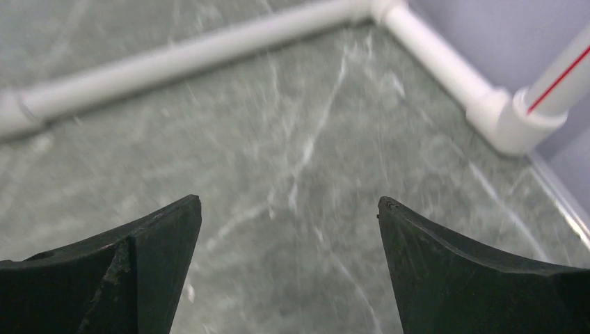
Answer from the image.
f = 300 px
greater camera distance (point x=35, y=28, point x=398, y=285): Point x=35, y=28
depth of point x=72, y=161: 0.241m
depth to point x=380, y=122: 0.255m
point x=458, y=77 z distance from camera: 0.248m
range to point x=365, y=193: 0.223m
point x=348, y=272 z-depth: 0.196m
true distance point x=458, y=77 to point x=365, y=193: 0.127m
